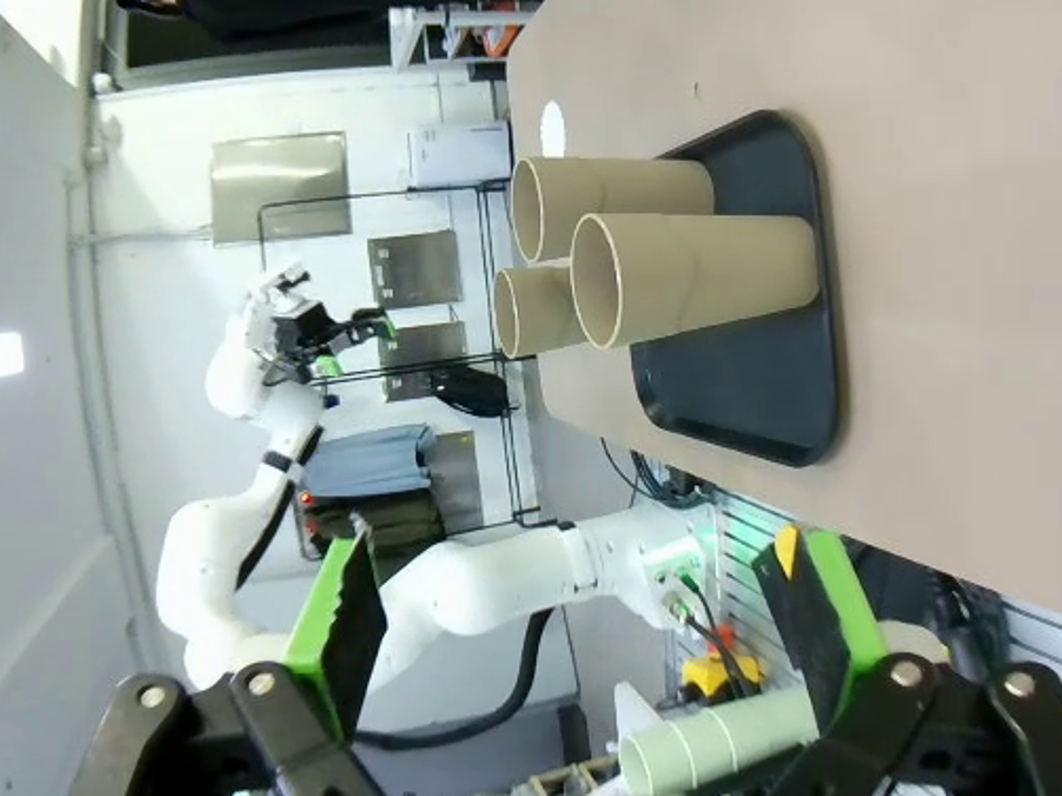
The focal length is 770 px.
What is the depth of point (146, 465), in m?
3.851
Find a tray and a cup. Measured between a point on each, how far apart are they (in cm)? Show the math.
Tray: pixel (748, 387), depth ≈ 62.3 cm
Cup: pixel (556, 191), depth ≈ 57.0 cm
Offset across the image ≈ 21.9 cm
Depth offset = 62.3 - 57.0 = 5.3 cm
Total distance = √(offset across the image² + depth offset²) = √(21.9² + 5.3²) = 22.5 cm
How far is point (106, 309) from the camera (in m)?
3.786
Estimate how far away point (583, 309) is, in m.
0.517
